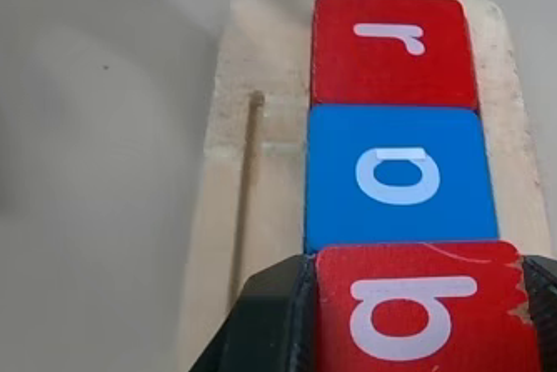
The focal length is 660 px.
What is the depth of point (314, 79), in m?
0.123
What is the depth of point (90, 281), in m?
0.107
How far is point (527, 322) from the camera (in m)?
0.090
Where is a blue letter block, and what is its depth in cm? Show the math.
Location: (394, 172)
Opposite edges: (307, 178), (489, 178)
Span in pixels = 489 - 307 = 182 px
True span ≈ 3.1 cm
Depth = focal length × true span / span in pixels = 660 × 3.1 / 182 = 11.2 cm
